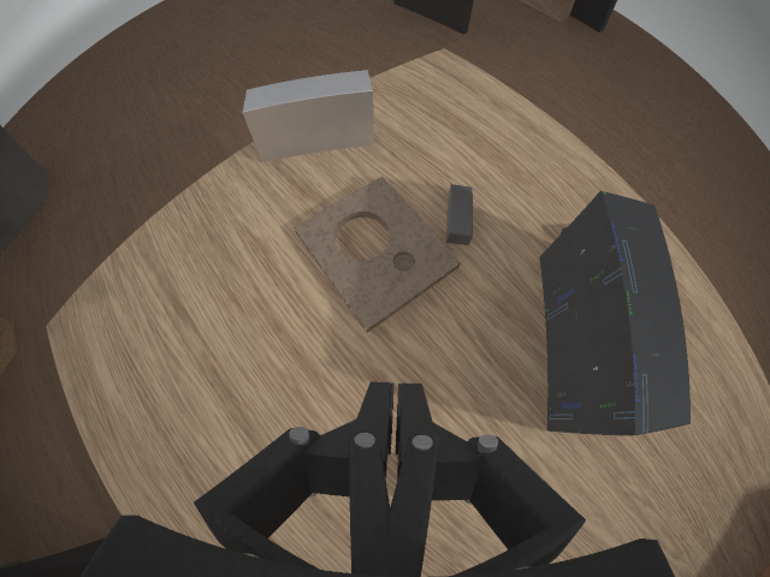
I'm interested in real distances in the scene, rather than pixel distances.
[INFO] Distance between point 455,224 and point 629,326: 16.3 centimetres
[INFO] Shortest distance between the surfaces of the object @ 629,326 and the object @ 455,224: 6.9 centimetres
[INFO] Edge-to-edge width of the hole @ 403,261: 1.8 centimetres
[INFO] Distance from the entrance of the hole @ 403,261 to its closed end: 0.6 centimetres
